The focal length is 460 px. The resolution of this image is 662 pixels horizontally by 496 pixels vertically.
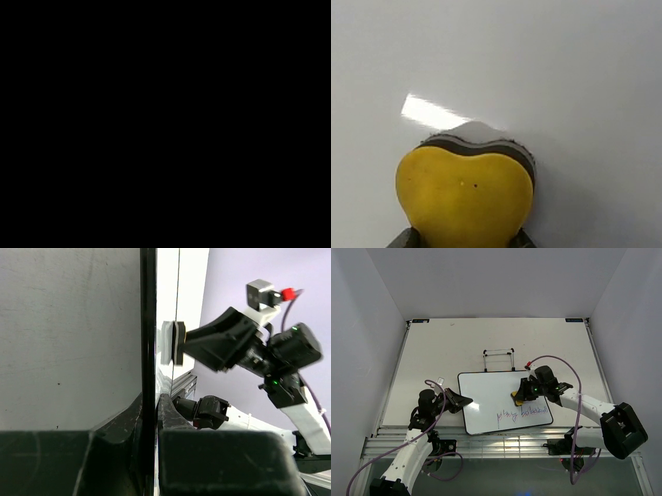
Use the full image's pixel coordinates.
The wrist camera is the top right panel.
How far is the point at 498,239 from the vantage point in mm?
132

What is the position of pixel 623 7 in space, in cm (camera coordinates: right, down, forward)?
(4.0, -3.6, 15.2)

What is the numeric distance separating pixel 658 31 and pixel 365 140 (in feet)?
0.357

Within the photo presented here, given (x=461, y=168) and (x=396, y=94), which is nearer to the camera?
(x=461, y=168)

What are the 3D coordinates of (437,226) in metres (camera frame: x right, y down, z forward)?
(-0.018, 0.030, 0.133)

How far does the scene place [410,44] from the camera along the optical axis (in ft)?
0.538

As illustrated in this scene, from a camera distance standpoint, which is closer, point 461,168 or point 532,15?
point 461,168

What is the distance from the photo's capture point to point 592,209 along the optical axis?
0.560 feet

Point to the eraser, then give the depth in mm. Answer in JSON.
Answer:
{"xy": [461, 242], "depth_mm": 133}

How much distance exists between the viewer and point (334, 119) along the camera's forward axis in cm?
17.3

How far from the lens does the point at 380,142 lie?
0.562 ft

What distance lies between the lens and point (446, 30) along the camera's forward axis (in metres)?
0.161

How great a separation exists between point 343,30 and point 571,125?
0.086 m

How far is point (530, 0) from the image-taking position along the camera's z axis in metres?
0.156

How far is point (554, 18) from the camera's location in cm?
15.6

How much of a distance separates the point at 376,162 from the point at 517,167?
0.067 meters

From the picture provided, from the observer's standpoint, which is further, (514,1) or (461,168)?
(514,1)

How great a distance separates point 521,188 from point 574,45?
0.055 m
